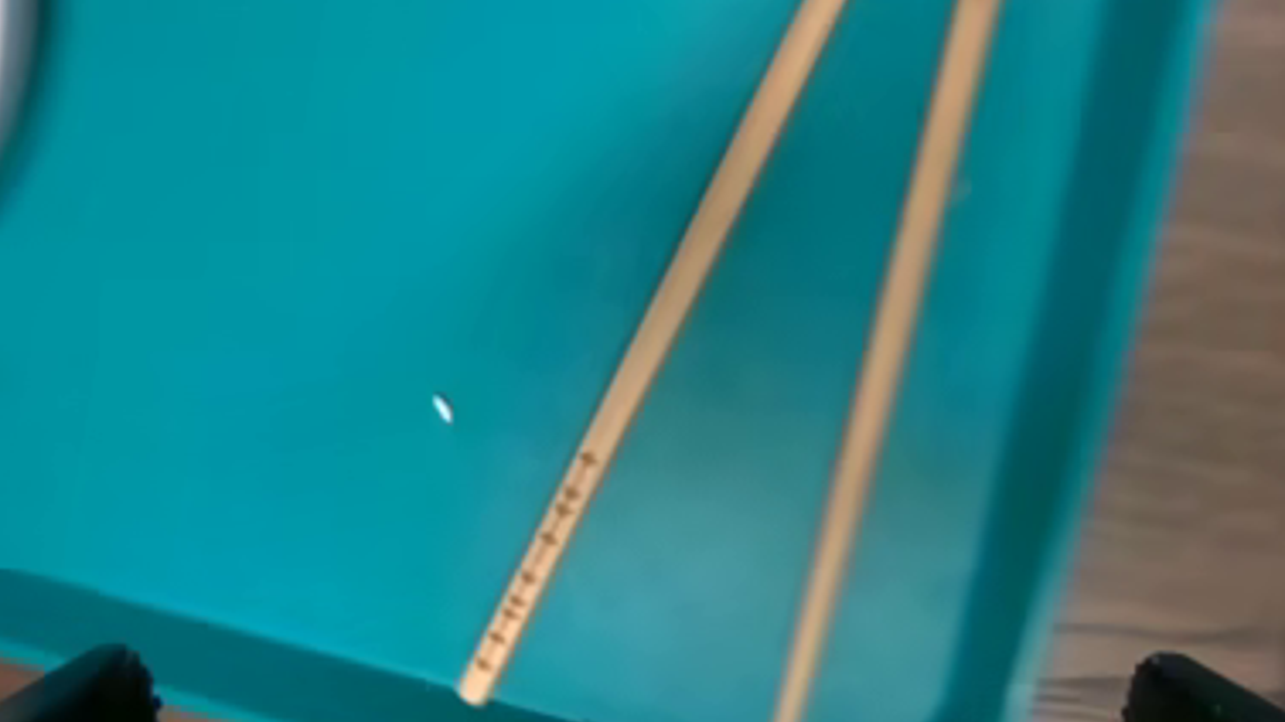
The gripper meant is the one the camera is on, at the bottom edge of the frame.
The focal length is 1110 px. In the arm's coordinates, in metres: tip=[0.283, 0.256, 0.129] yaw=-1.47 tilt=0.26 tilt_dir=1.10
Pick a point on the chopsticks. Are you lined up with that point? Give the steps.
Chopsticks: pixel (741, 161)
Going straight down, the gripper lands at: (787, 297)
Error right in the image ~ -0.009 m
Error up in the image ~ 0.026 m
Image right, in the arm's axes = (cos(yaw), sin(yaw)) = (cos(-1.47), sin(-1.47)) = (0.101, -0.995)
Image up, in the arm's axes = (-sin(yaw), cos(yaw)) = (0.995, 0.101)
Move = error right * image right + error up * image up = -0.009 * (0.101, -0.995) + 0.026 * (0.995, 0.101) = (0.025, 0.012) m
Target = tip + move = (0.283, 0.256) + (0.025, 0.012) = (0.308, 0.268) m
Distance to move = sqrt(0.025**2 + 0.012**2) = 0.028 m
Lined up (within 0.02 m)? 0.028 >= 0.02, so no
